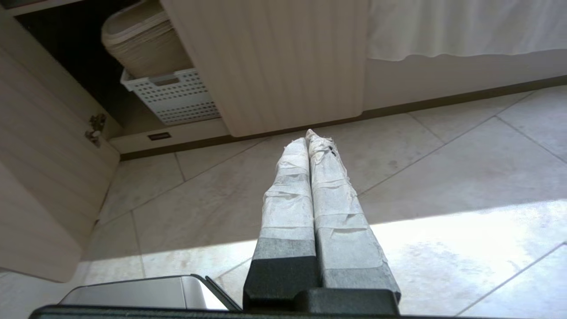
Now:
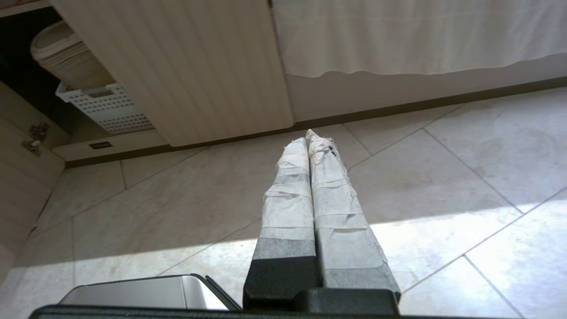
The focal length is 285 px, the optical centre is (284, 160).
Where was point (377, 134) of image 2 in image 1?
[448, 122]
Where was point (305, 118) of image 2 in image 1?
[372, 107]
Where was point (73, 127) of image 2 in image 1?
[126, 118]
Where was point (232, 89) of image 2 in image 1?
[309, 75]
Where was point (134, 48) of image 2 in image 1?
[220, 30]
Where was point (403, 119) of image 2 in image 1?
[473, 107]
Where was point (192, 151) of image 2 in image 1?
[250, 142]
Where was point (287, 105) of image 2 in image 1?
[361, 92]
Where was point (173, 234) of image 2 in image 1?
[244, 226]
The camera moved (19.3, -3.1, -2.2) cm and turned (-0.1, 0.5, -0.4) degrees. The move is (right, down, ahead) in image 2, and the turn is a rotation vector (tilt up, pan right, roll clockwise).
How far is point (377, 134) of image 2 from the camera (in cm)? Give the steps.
Same point in image 1: (448, 122)
Lens distortion: small
Without the rotation = (448, 122) rotated by (0.1, -0.5, 0.4) degrees = (445, 123)
Parallax in x = 445 - 377 = 68 px
Pixels from centre = 445 - 284 = 161 px
Depth = (focal length × move right - pixels from centre × move ahead) / parallax = (285 × 19.3 - 161 × (-2.2)) / 68 = (5500.5 - (-354.2)) / 68 = 5854.7 / 68 = 86.1 cm
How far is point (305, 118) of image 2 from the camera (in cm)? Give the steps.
Same point in image 1: (372, 107)
Lens distortion: small
Without the rotation = (372, 107) rotated by (0.1, -0.5, 0.4) degrees = (370, 107)
Parallax in x = 370 - 305 = 65 px
Pixels from centre = 370 - 284 = 86 px
Depth = (focal length × move right - pixels from centre × move ahead) / parallax = (285 × 19.3 - 86 × (-2.2)) / 65 = (5500.5 - (-189.2)) / 65 = 5689.7 / 65 = 87.5 cm
